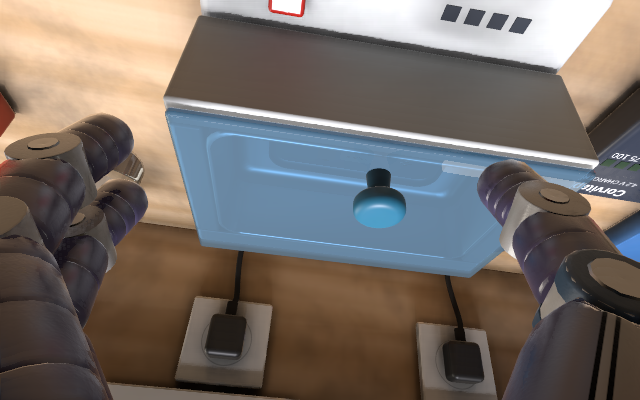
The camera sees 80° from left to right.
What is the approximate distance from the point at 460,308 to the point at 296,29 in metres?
0.40

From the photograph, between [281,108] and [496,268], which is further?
[496,268]

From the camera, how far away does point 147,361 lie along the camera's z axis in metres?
0.37

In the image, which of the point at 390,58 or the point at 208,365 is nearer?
the point at 390,58

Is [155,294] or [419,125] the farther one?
[155,294]

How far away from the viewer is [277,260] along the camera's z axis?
455 mm

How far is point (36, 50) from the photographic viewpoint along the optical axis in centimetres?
25.9

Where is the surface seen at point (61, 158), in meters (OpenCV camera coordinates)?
(-0.062, -0.010, 0.091)

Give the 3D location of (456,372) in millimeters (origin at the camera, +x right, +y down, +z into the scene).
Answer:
(139, 176, 386)

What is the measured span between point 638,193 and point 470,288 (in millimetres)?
223

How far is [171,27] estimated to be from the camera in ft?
0.78

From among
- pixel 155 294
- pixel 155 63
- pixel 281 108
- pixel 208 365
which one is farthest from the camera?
pixel 155 294

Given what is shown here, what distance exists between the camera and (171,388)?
354 mm

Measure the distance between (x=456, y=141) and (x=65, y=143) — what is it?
0.14 m

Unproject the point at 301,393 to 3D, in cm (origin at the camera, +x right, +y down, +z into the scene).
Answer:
(-1.9, 19.5, 38.1)

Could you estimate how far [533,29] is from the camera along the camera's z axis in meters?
0.17

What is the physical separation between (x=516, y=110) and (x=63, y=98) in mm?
316

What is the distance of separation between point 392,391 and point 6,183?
1.328 ft

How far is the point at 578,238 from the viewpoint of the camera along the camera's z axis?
8.8 centimetres

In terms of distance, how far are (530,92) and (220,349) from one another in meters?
0.33

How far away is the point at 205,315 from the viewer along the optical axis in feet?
1.30

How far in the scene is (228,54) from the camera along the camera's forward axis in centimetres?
16.6

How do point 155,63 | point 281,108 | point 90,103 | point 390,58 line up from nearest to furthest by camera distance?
point 281,108 → point 390,58 → point 155,63 → point 90,103
